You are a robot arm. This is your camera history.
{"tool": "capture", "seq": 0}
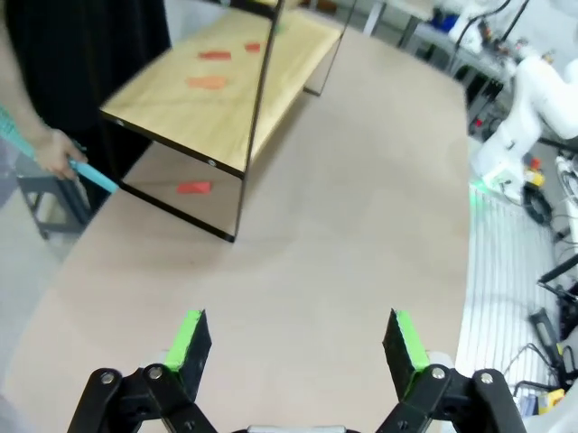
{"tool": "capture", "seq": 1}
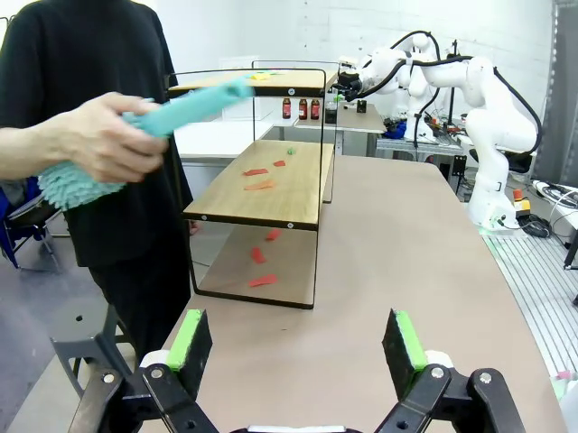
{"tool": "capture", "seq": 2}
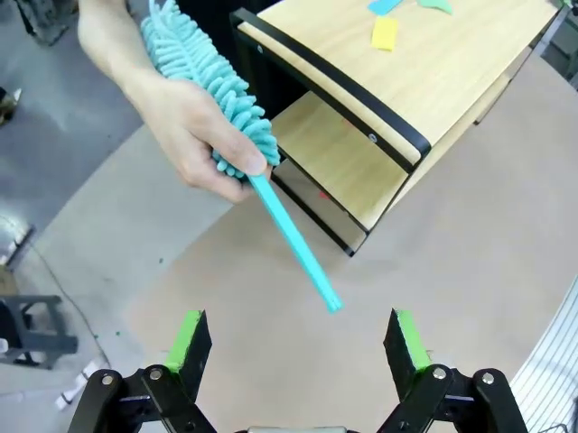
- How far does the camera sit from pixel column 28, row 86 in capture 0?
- 0.424 metres.
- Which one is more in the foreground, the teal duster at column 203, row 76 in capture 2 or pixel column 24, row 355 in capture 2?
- The teal duster at column 203, row 76 in capture 2.
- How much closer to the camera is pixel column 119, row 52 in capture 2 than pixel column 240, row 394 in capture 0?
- 0.098 metres.
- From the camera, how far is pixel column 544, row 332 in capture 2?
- 0.476 metres.
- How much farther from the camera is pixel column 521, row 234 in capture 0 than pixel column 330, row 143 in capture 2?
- 0.417 metres.
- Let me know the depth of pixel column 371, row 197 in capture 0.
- 0.570 metres.
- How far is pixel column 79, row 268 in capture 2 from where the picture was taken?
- 1.458 metres.
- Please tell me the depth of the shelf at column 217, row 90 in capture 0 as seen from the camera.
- 0.382 metres.
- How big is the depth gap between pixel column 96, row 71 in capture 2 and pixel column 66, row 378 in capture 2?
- 0.586 metres.
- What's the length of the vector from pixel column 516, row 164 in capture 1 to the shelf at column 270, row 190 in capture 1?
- 2.615 metres.
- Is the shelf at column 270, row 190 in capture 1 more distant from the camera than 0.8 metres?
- Nope.
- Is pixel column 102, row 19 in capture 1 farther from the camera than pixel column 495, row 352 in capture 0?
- Nope.
